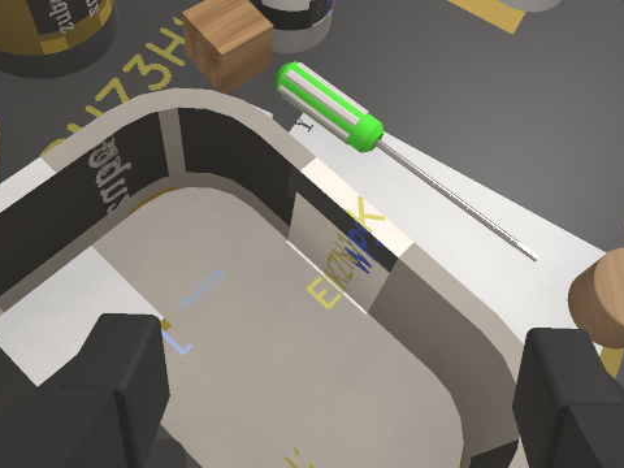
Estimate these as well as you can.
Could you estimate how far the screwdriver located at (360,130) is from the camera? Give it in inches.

Somewhere near 10.8 inches.

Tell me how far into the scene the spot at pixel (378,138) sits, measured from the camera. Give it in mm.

It's 278 millimeters away.

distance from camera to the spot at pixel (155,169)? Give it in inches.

I'd estimate 9.7 inches.

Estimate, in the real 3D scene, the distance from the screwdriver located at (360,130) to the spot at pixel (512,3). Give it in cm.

It's about 12.5 centimeters.

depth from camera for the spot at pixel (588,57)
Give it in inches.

It's about 12.8 inches away.

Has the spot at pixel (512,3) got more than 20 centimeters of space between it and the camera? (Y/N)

Y

